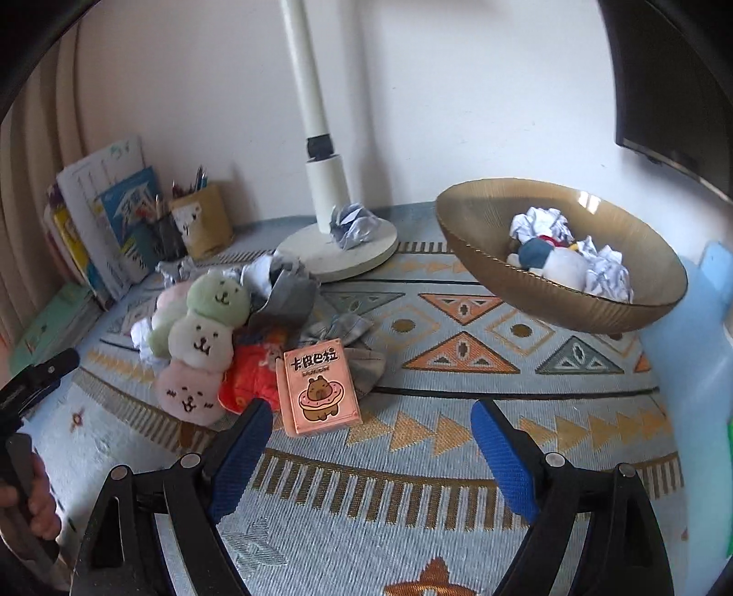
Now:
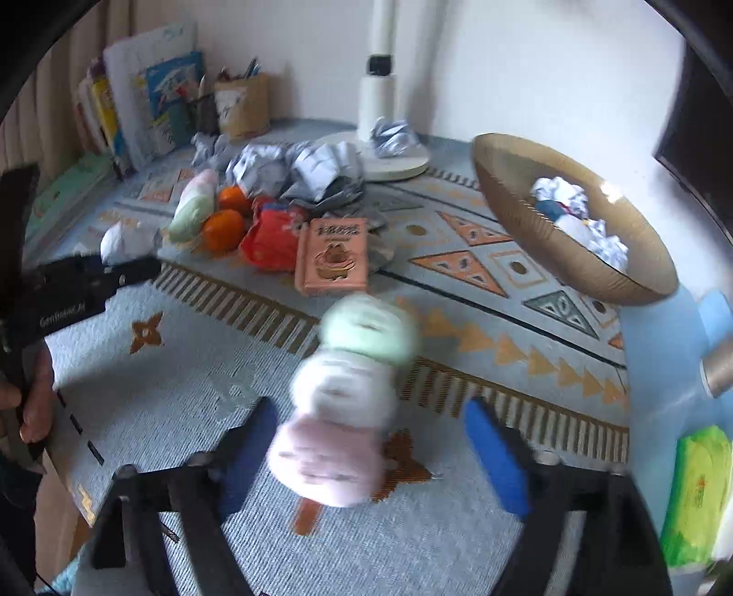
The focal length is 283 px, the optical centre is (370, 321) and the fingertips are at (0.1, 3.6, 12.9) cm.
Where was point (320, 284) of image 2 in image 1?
[312, 426]
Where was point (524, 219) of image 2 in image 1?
[507, 280]
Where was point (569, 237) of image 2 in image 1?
[559, 285]
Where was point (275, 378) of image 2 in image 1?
[289, 531]
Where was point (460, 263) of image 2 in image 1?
[458, 351]
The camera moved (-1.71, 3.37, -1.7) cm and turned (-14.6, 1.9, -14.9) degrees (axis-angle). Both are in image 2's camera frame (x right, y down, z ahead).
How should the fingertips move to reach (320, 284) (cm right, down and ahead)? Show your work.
Match in image 1: (312, 426)
Lens distortion: too large to triangulate
Depth by eye: about 17.9 cm
Right of the camera = (x - centre x) * depth / focal length = (320 - 370) * 17.9 / 283 = -3.2 cm
Down from the camera = (y - centre y) * depth / focal length = (284 - 321) * 17.9 / 283 = -2.3 cm
Offset = (right, down, depth) - fingertips = (-3.2, -2.3, 17.9) - (0.1, 3.6, 12.9) = (-3.3, -5.9, 5.0) cm
Is that point where the fingertips would close? no
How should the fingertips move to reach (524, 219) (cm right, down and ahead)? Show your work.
Match in image 1: (507, 280)
Lens distortion: too large to triangulate
Depth by eye: about 17.4 cm
Right of the camera: about 11.2 cm
Down from the camera: about -7.4 cm
Offset = (right, down, depth) - fingertips = (11.2, -7.4, 17.4) - (0.1, 3.6, 12.9) = (11.1, -11.0, 4.5) cm
Is that point where the fingertips would close? no
